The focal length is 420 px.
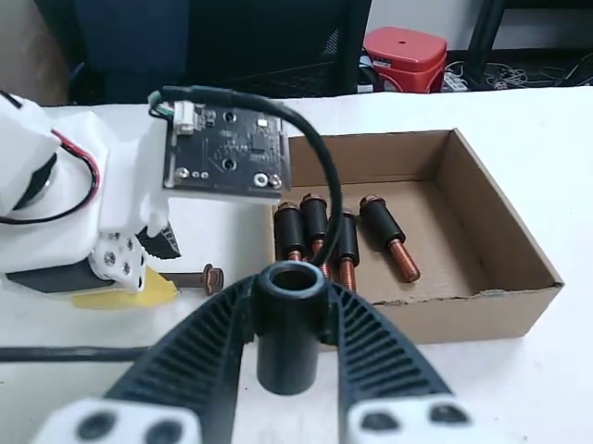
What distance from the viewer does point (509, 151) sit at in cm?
38.8

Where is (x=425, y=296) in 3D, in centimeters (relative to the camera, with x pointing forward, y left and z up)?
(26.7, -7.7, -4.7)

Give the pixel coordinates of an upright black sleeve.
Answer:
[289,334]

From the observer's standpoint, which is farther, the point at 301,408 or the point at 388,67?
the point at 388,67

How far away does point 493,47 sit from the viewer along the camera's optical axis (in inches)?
82.86

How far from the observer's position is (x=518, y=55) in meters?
2.15

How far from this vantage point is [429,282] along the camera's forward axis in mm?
274

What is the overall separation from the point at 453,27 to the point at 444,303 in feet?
6.97

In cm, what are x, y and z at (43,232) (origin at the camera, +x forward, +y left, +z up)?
(14.6, 9.1, -0.4)

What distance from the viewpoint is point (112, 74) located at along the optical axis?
467 mm

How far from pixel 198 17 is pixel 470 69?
6.012 feet

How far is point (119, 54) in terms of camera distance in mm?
453

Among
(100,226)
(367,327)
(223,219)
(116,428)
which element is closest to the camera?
(116,428)

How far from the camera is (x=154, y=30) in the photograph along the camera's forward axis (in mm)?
442

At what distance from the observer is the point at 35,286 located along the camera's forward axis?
164 mm

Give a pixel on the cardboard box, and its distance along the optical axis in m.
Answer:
(500, 232), 0.262 m

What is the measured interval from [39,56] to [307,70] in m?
1.18

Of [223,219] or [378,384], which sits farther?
[223,219]

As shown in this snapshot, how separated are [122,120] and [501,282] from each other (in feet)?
1.22
